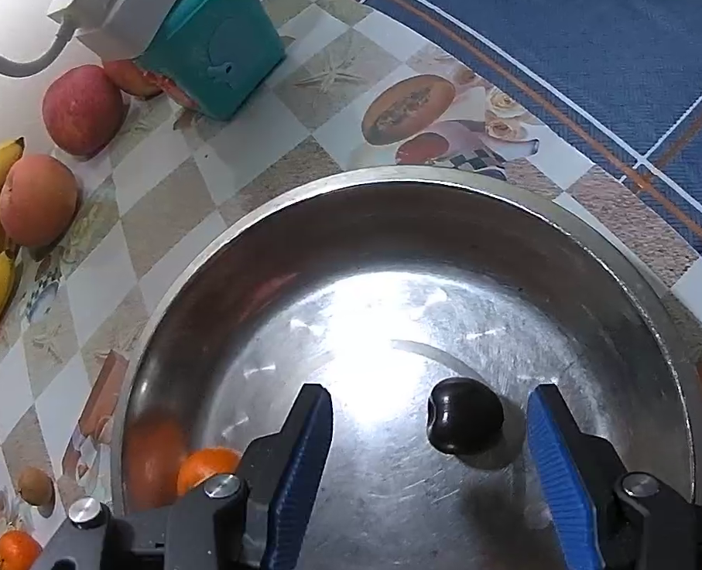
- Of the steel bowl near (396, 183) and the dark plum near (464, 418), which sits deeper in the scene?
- The steel bowl.
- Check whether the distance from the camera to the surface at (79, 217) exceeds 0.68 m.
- No.
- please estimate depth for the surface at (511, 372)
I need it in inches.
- 6.6 in.
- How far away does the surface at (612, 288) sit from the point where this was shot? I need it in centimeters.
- 13.5 cm.
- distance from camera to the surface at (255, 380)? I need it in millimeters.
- 210 mm.
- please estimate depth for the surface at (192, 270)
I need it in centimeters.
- 20.5 cm.
